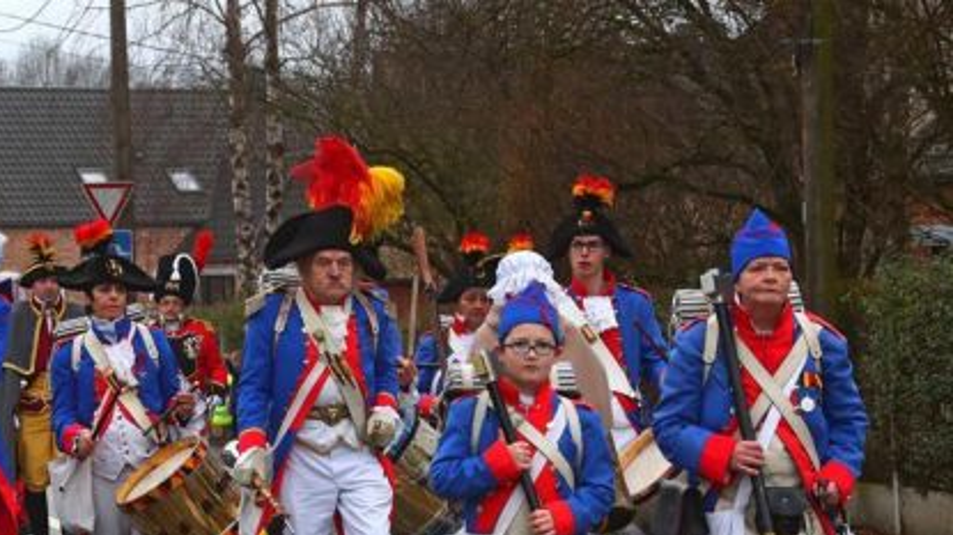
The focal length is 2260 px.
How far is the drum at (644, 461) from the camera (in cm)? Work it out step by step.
Opposite edges: (625, 444), (652, 492)
Actual span ≈ 22.6 cm
Span in pixels = √((652 − 625)² + (492 − 444)²) = 55 px
Depth = focal length × actual span ÷ span in pixels = 2260 × 22.6 ÷ 55 = 928.7 cm
